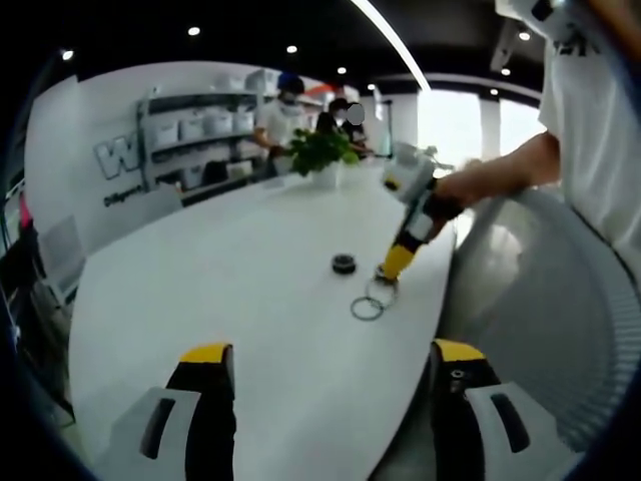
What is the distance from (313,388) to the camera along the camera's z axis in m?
0.179

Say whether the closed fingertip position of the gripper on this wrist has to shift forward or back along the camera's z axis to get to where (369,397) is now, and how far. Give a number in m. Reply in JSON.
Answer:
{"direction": "forward", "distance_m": 0.050}

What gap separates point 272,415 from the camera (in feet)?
0.490

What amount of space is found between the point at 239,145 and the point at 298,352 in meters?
3.179

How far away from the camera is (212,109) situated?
209.5cm

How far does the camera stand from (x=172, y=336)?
0.748ft

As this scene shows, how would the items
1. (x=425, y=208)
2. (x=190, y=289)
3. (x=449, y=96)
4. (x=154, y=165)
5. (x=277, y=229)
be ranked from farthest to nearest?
(x=449, y=96) > (x=154, y=165) > (x=277, y=229) > (x=190, y=289) > (x=425, y=208)

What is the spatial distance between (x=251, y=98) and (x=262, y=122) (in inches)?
48.08

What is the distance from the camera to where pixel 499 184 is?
23.7 centimetres

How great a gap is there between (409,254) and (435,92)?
5.647 m

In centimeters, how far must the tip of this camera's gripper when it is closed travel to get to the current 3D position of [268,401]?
12.3

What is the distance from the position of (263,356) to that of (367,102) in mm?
5760

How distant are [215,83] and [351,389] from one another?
2.869m

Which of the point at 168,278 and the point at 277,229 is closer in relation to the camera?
the point at 168,278

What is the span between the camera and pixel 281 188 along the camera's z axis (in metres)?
1.080

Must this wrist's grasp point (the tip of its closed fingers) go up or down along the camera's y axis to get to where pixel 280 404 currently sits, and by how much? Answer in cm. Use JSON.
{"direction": "down", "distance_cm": 9.6}

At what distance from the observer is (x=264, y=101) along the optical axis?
7.668 feet

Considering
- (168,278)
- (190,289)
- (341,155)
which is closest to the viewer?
(190,289)

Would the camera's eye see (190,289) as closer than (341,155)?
Yes

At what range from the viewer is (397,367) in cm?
19.3

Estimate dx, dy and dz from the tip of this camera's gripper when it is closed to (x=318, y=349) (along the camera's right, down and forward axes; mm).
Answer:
(-13, 61, 110)

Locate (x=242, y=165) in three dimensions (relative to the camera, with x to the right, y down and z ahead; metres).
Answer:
(-1.099, -1.040, 2.490)

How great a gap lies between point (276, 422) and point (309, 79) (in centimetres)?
458.2

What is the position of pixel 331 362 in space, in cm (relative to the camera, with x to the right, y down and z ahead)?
(0.4, 12.8, 20.8)

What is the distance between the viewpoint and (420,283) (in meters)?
0.320

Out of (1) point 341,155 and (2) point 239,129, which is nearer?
(1) point 341,155

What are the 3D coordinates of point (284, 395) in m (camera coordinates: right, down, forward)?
(-0.042, 0.149, 0.171)
